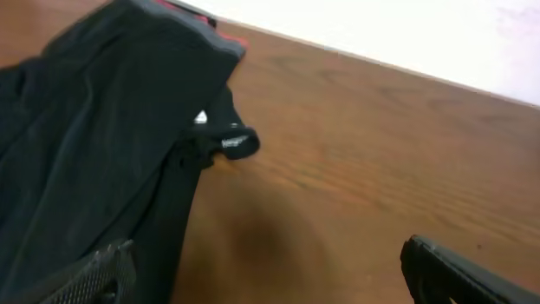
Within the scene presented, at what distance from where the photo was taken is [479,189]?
385mm

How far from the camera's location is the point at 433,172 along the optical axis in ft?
1.27

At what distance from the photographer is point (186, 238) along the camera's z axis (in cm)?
25.9

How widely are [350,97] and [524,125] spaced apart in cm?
35.3

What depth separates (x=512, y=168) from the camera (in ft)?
1.42

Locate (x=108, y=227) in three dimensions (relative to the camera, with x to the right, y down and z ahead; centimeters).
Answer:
(-13.5, 6.4, 23.5)

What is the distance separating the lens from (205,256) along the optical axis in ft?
0.83

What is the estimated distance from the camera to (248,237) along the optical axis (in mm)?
273

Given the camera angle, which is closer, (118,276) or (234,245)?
(118,276)

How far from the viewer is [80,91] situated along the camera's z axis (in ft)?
1.00

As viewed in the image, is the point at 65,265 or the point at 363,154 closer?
the point at 65,265

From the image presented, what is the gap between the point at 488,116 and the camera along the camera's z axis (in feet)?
1.70

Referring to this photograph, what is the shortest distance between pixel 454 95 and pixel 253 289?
53.4 cm

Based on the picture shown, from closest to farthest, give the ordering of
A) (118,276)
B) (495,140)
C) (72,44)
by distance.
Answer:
(118,276), (72,44), (495,140)

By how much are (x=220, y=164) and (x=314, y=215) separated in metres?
0.12

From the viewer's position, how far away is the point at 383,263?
0.934ft

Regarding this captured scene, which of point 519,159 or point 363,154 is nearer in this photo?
point 363,154

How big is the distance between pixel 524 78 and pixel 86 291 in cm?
74.1

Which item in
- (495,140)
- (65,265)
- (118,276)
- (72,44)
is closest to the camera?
(118,276)

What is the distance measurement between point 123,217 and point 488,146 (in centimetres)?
53.6

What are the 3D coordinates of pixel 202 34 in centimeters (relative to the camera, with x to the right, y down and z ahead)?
(-10.8, -18.7, 44.7)

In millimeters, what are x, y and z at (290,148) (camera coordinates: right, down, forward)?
(25, -5, 361)

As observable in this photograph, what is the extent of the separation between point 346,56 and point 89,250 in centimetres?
51.6
